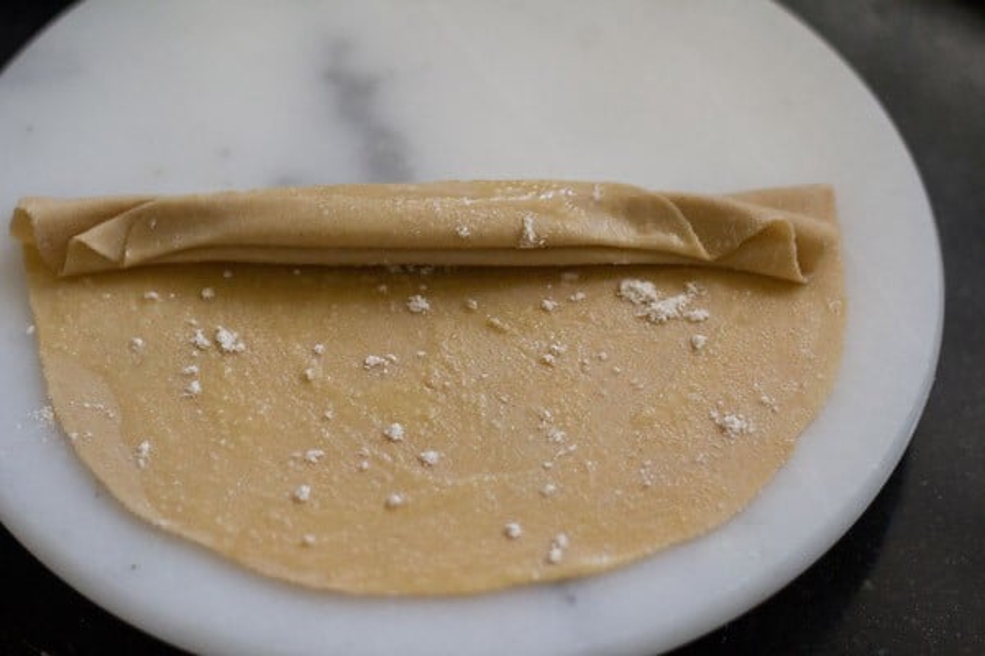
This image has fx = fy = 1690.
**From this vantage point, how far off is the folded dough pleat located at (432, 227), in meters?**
0.433 m

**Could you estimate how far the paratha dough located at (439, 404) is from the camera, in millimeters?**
421 mm

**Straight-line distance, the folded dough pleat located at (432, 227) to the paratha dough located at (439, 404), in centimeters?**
4.6 cm

